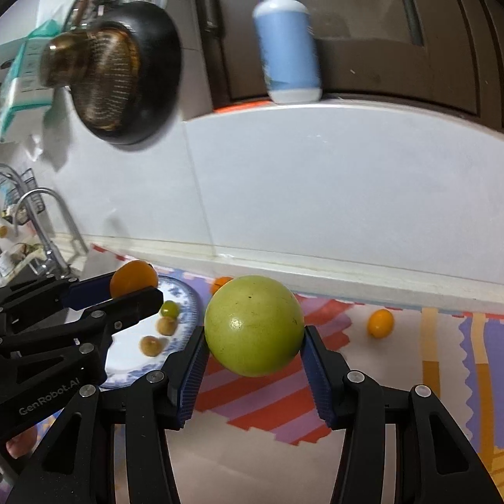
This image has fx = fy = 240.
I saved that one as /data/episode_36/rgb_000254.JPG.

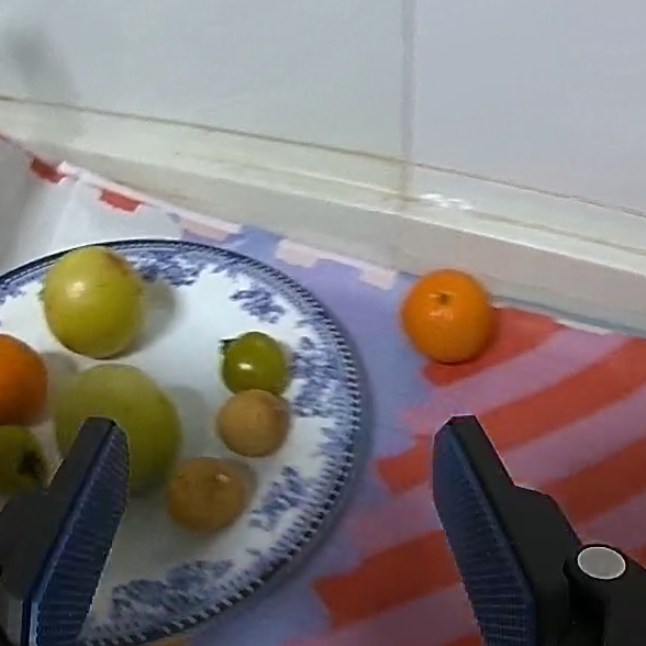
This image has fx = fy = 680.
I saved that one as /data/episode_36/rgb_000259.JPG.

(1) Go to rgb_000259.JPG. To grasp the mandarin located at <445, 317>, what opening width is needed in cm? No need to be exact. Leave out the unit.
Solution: 4
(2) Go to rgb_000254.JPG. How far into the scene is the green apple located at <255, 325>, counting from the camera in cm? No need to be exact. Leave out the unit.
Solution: 10
